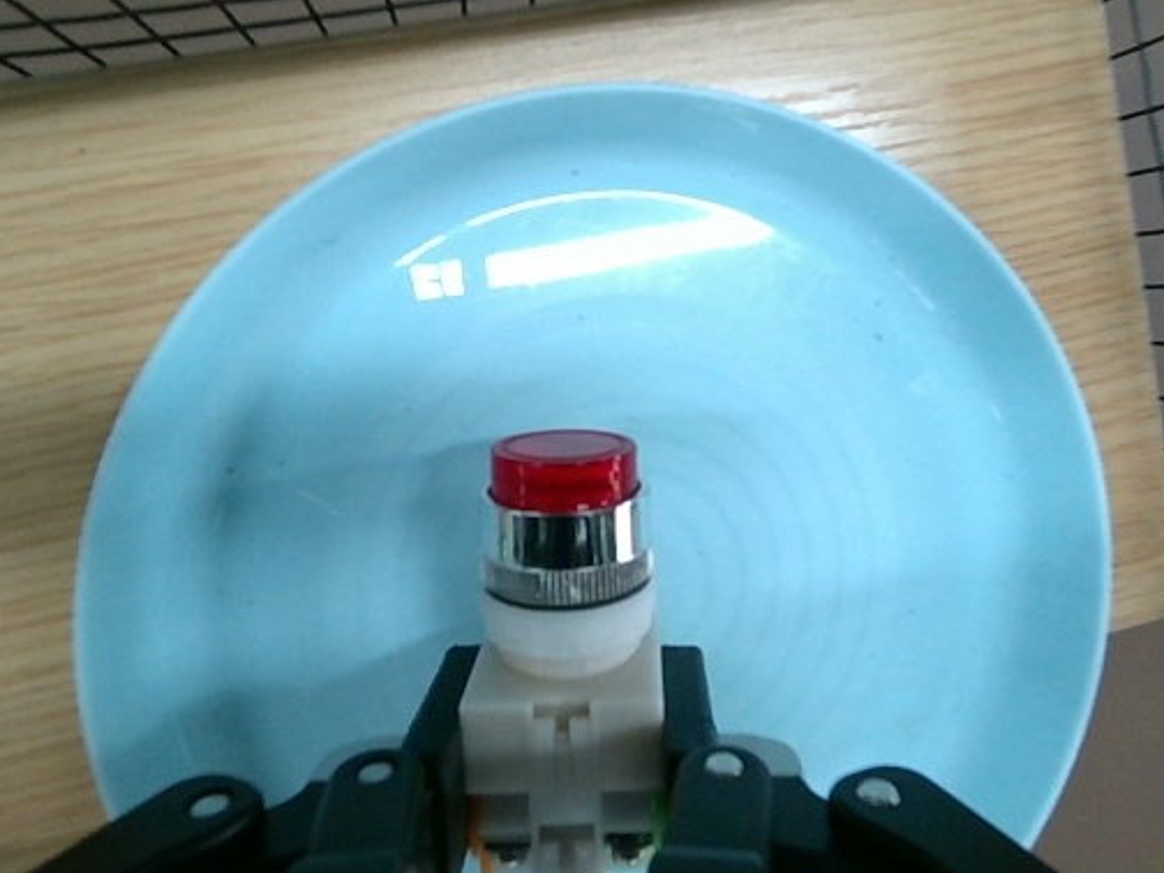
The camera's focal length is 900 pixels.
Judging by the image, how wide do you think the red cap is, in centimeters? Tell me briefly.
2.2 cm

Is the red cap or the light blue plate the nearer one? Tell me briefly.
That's the red cap.

